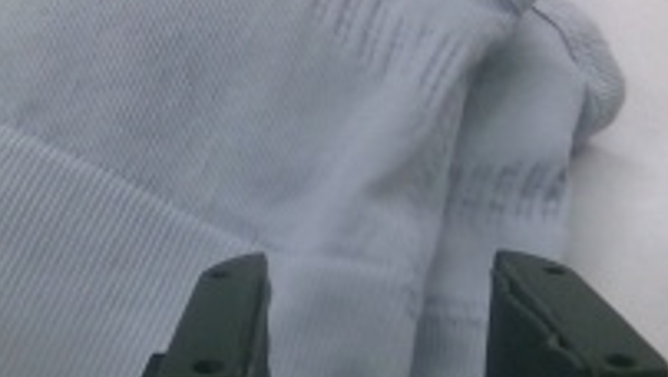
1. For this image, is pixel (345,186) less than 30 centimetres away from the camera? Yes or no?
Yes
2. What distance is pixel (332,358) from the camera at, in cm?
The distance from the camera to pixel (332,358) is 11.1 centimetres.
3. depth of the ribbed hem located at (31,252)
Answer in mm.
The estimated depth of the ribbed hem located at (31,252) from the camera is 127 millimetres.
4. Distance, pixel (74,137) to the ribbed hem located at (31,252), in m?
The distance from pixel (74,137) to the ribbed hem located at (31,252) is 0.027 metres.
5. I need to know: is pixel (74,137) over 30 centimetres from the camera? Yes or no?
No
